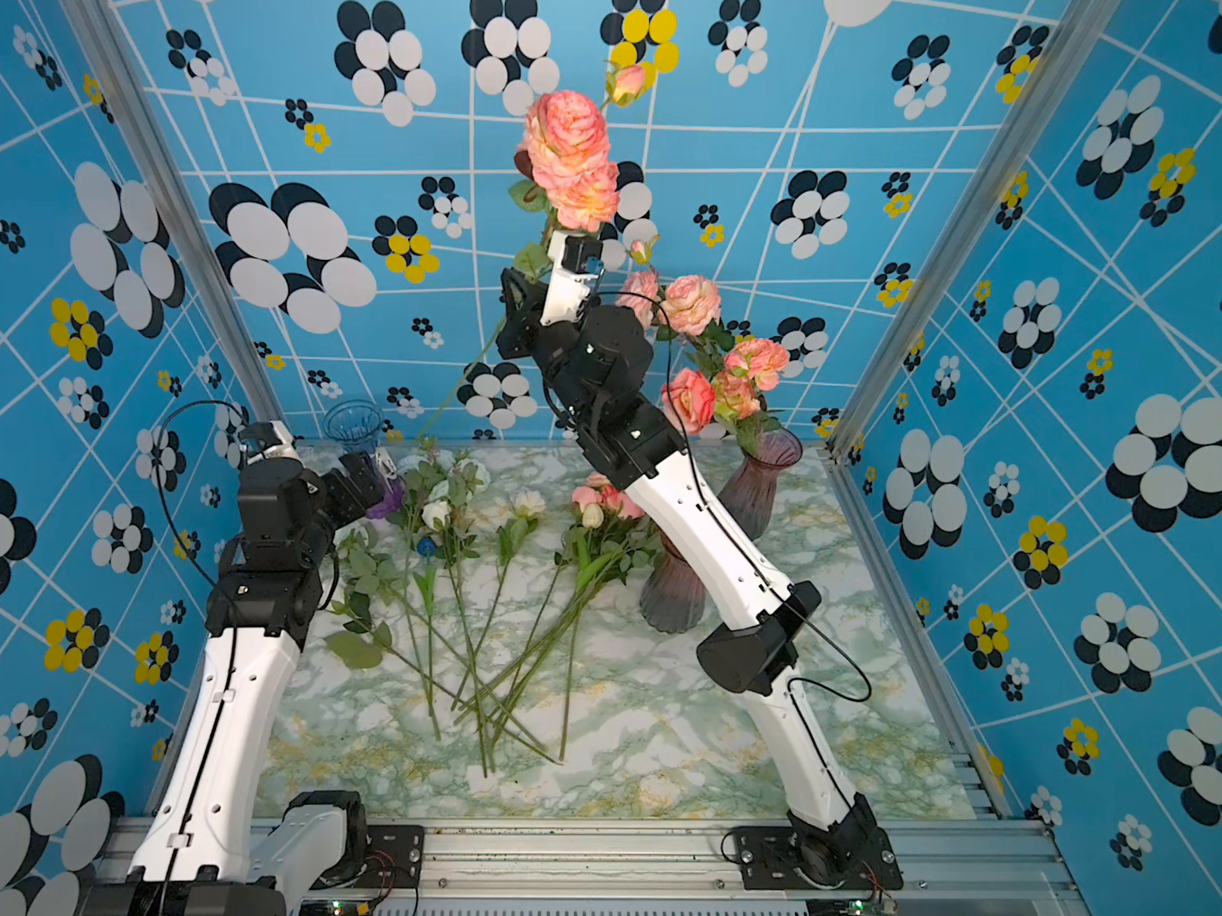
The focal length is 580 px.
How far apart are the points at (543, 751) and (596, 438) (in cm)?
49.6
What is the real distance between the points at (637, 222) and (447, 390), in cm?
47.9
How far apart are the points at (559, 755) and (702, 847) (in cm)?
22.0
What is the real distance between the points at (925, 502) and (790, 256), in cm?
48.5
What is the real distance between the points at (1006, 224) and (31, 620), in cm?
136.0
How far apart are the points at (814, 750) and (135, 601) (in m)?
0.89
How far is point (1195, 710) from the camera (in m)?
0.60
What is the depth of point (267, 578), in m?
0.52
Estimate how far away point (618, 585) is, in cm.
99.4
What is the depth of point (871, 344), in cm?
107.3
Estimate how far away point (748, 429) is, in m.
0.78
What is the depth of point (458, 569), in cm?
101.0
